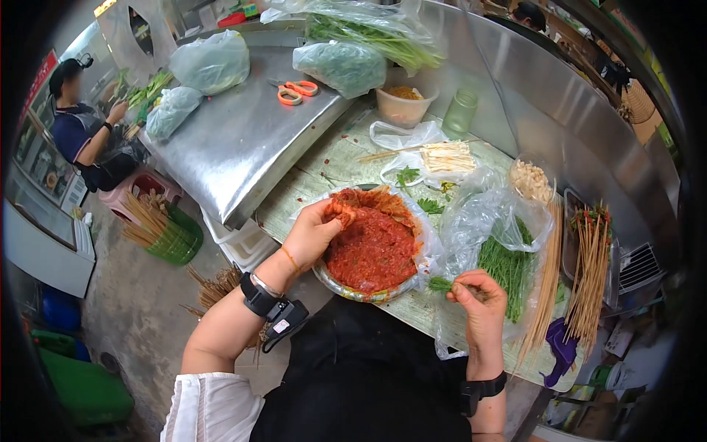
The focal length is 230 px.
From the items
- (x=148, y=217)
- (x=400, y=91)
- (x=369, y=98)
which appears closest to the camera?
(x=400, y=91)

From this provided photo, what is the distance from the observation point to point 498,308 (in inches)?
9.58

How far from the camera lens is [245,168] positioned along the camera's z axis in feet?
1.270

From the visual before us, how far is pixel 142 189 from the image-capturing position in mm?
1270

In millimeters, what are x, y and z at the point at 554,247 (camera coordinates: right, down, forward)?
(541, 72, 412)

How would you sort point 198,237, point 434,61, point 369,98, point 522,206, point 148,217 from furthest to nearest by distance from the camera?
1. point 198,237
2. point 148,217
3. point 369,98
4. point 434,61
5. point 522,206

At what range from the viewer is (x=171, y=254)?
0.882m

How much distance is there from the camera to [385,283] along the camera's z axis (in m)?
0.364

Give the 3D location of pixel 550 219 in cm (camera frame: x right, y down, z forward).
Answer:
(38.4, -0.2, 30.6)

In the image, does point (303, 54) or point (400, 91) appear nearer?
point (303, 54)

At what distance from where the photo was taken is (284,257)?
0.964 feet

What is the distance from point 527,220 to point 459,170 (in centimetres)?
19.8

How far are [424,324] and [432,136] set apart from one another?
435 mm

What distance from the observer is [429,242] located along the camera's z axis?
0.351 meters

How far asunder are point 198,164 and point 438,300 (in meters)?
0.559

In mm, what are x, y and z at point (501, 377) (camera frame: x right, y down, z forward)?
(230, 238, 224)

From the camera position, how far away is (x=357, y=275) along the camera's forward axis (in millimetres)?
368

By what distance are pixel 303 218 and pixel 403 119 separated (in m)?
0.379

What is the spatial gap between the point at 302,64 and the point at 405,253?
0.459 meters

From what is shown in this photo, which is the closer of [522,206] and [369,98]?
[522,206]

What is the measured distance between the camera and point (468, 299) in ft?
0.860

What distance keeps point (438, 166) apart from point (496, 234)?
201mm

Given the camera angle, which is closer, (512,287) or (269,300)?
(269,300)
